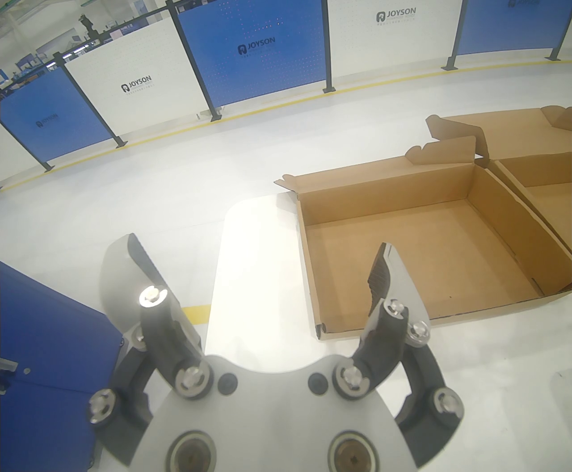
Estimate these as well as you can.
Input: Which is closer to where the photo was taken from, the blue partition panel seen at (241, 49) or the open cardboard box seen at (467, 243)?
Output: The open cardboard box.
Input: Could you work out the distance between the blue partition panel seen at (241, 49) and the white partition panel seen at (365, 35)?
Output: Approx. 1385 mm.
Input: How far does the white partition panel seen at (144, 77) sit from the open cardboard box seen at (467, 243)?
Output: Approx. 3456 mm.
